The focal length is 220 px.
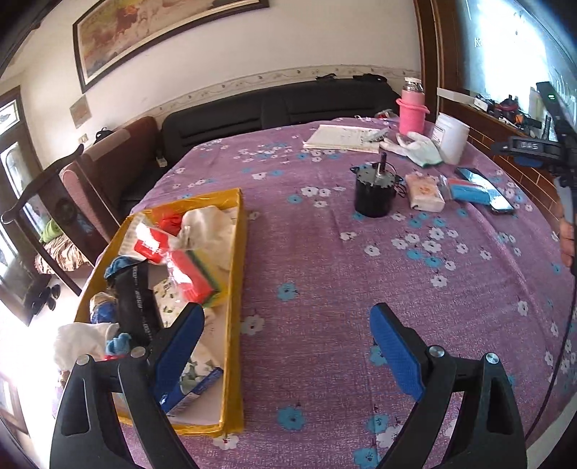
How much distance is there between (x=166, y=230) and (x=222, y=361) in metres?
0.21

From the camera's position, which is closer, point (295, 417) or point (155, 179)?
point (295, 417)

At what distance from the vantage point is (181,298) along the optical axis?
0.681 ft

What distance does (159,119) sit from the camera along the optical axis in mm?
1499

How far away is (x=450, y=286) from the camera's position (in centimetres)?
19.9

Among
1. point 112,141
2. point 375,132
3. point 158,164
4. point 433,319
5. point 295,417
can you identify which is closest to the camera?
point 295,417

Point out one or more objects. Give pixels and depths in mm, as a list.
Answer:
- yellow box (236, 288): 211 mm

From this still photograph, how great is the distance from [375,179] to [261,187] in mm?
200

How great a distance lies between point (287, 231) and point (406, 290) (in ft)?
0.57

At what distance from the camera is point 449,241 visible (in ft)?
0.81

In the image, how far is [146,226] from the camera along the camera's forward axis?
0.878 feet

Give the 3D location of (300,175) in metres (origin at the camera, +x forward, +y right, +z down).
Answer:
(0.399, 0.024, -0.125)

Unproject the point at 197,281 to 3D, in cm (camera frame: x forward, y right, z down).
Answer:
(20.1, -8.7, 3.8)

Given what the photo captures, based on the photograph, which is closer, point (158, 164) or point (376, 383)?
point (376, 383)

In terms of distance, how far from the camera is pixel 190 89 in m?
1.37

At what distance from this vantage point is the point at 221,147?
647 mm

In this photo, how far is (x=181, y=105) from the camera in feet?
4.75

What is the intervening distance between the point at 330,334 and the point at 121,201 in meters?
1.50
